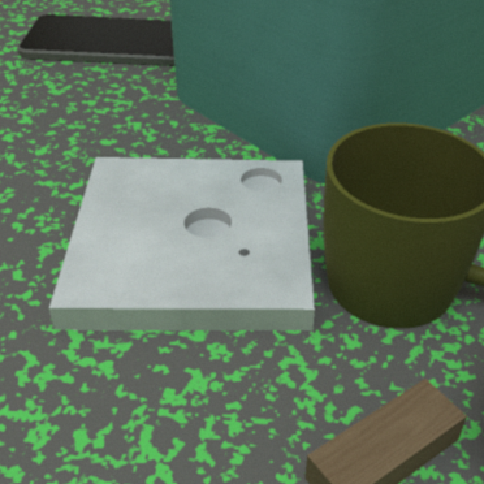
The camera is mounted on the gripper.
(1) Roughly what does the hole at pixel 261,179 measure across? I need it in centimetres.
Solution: 2.4
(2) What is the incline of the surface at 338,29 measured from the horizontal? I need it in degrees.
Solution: 90
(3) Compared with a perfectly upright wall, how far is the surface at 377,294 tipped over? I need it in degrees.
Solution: 7
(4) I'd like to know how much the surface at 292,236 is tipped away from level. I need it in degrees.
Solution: 0
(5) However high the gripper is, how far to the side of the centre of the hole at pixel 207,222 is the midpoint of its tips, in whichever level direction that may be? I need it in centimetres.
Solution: 23.8
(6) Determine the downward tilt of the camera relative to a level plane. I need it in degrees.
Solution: 41
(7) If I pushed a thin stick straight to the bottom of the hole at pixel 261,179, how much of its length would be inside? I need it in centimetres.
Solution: 0.6
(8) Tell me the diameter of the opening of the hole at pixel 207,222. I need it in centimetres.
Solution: 2.6
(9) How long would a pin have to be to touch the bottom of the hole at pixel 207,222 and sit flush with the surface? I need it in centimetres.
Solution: 0.8
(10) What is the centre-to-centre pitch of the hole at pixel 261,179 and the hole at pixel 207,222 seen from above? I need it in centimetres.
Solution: 5.0
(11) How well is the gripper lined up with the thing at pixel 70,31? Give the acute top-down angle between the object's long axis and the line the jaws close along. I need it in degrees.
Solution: 2
